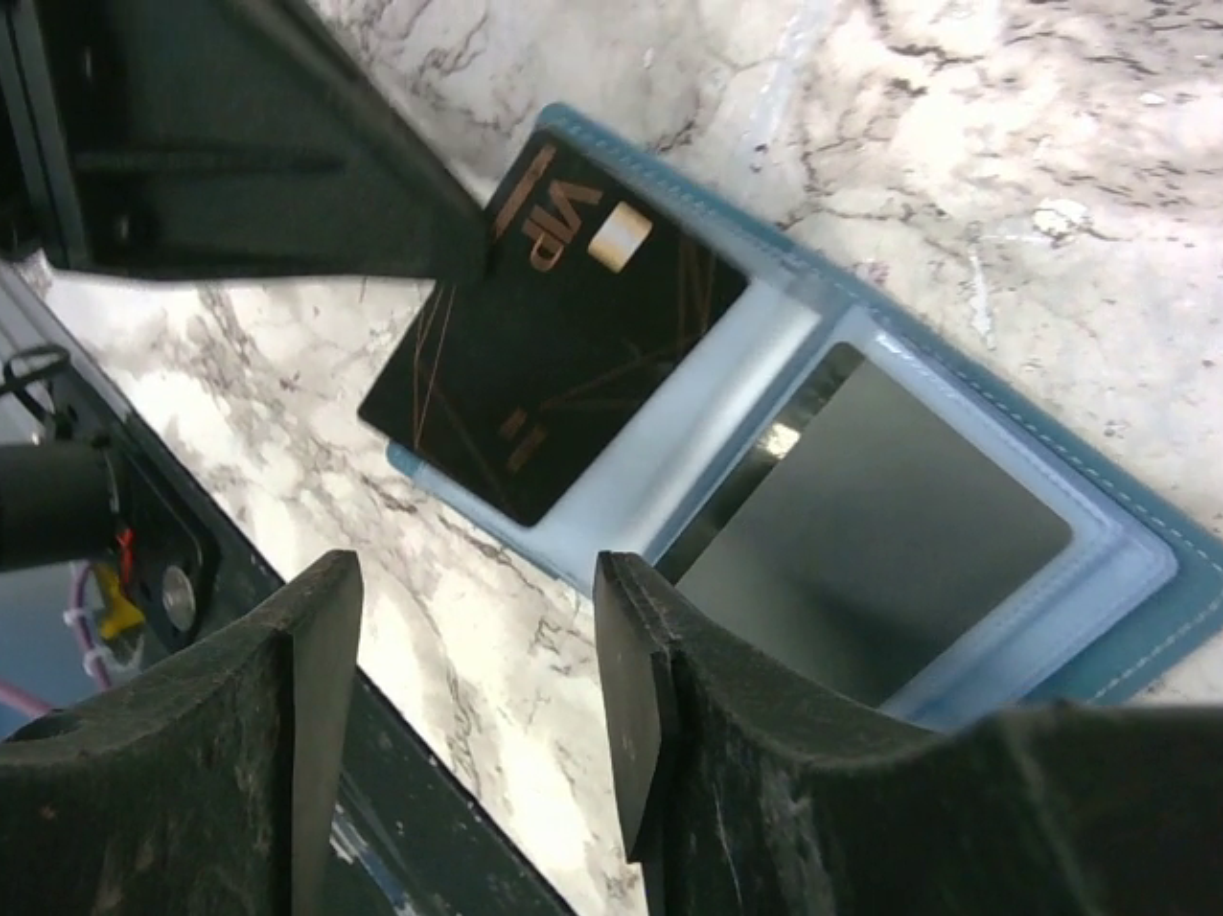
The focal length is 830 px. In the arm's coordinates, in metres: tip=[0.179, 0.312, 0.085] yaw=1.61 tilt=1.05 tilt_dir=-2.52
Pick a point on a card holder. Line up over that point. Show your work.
Card holder: pixel (1141, 585)
Spot straight below the gripper: (668, 530)
Error right in the picture ≈ 0.089 m
Error up in the picture ≈ 0.000 m
Picture right, in the arm's axes = (cos(yaw), sin(yaw)) = (cos(1.61), sin(1.61)) = (-0.039, 0.999)
Picture up, in the arm's axes = (-sin(yaw), cos(yaw)) = (-0.999, -0.039)
Move = error right × picture right + error up × picture up = 0.089 × (-0.039, 0.999) + 0.000 × (-0.999, -0.039) = (-0.003, 0.089) m
New position = tip + move = (0.179, 0.312) + (-0.003, 0.089) = (0.176, 0.401) m
Distance to move = √((-0.003)² + 0.089²) = 0.089 m
Lined up to begin with (within 0.02 m)? 0.089 ≥ 0.02, so no
